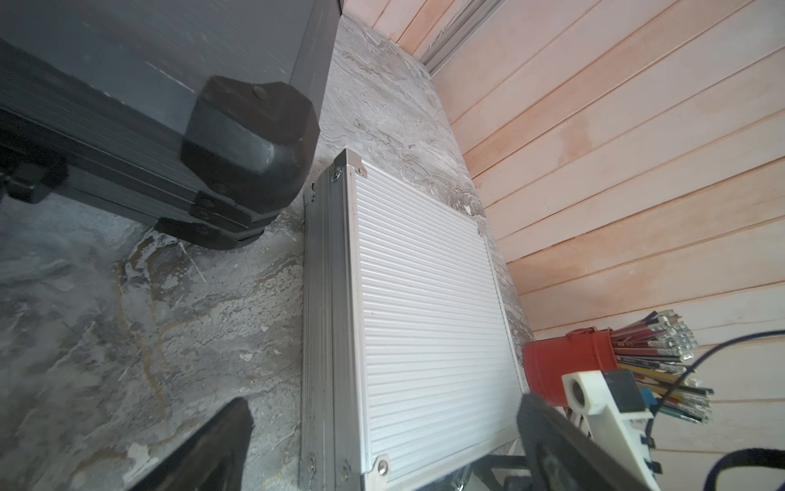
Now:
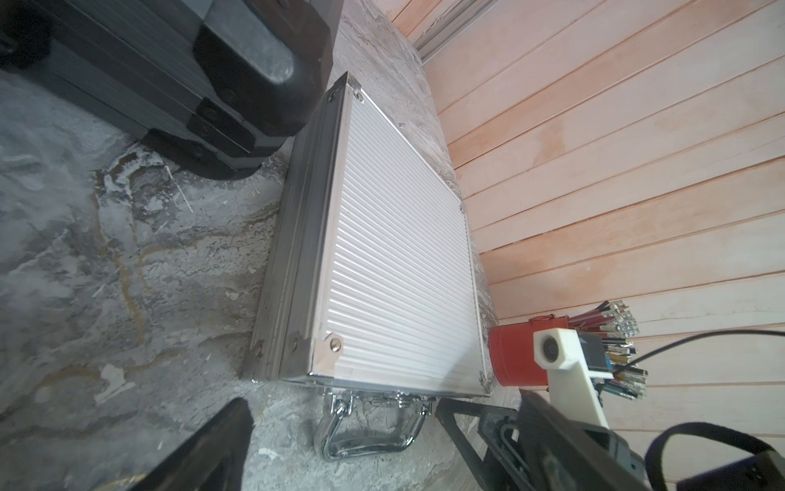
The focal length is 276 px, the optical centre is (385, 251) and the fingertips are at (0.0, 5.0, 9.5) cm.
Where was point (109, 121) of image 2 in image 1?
[125, 216]
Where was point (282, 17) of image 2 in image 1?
[259, 110]
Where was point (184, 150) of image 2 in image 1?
[191, 231]
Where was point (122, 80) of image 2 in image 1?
[129, 186]
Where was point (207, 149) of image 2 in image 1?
[210, 228]
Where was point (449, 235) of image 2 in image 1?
[471, 267]
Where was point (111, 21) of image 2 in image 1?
[111, 147]
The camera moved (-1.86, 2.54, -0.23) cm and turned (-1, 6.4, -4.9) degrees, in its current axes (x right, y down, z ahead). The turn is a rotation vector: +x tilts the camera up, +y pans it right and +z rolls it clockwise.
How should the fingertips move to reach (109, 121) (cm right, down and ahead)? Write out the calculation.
In image 1: (125, 216)
Lens distortion: small, but non-square pixels can throw off triangulation
Depth: about 12.8 cm
Right of the camera: about -12.8 cm
Down from the camera: about -5.7 cm
Offset = (right, down, depth) - fingertips = (-12.8, -5.7, 12.8) - (0.0, 5.0, 9.5) = (-12.8, -10.7, 3.3) cm
Between the fingers? no
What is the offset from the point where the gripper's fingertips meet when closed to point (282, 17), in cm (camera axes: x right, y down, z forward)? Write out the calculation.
In image 1: (259, 110)
Lens distortion: small, but non-square pixels can throw off triangulation
Depth: about 10.8 cm
Right of the camera: about -4.0 cm
Down from the camera: about -8.6 cm
Offset = (right, down, depth) - fingertips = (-4.0, -8.6, 10.8) - (0.0, 5.0, 9.5) = (-4.0, -13.6, 1.3) cm
Between the fingers? no
